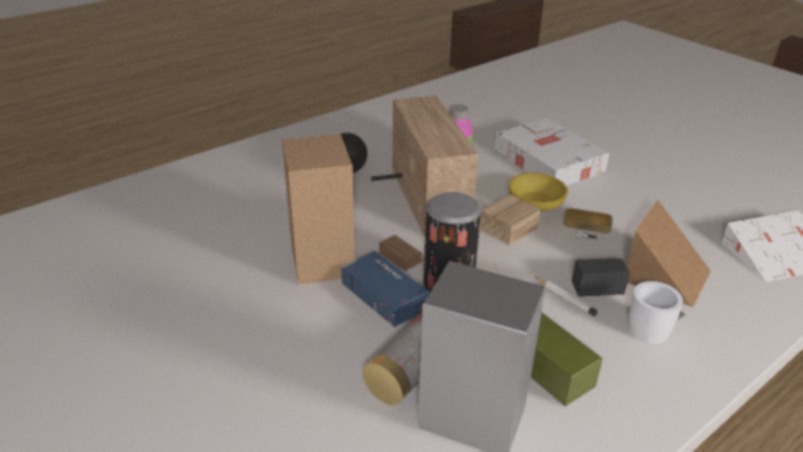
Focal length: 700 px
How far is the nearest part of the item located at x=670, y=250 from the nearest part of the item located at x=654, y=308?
5 cm
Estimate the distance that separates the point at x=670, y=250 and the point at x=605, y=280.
10 cm
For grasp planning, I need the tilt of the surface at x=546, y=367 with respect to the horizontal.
89 deg
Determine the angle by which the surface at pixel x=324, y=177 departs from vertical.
0 deg
